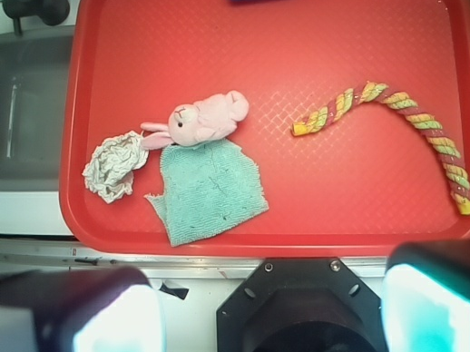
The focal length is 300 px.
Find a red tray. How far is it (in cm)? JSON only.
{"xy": [381, 217], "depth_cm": 28.3}
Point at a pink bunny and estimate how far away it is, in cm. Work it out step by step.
Position in the image: (200, 119)
Edges: (144, 139), (249, 107)
Span in pixels = sqrt((249 - 144)^2 + (139 - 107)^2) = 110 px
Real span: about 10.0 cm
Distance from the camera = focal length * real span / span in pixels = 300 * 10.0 / 110 = 27.3 cm
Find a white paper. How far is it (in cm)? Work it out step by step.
Position in the image: (113, 164)
Edges: (100, 196), (132, 130)
Span in pixels = sqrt((132 - 100)^2 + (196 - 130)^2) = 73 px
Real span: about 6.4 cm
Distance from the camera = focal length * real span / span in pixels = 300 * 6.4 / 73 = 26.3 cm
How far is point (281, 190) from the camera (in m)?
0.28
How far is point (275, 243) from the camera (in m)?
0.27
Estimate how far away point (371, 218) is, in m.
0.28
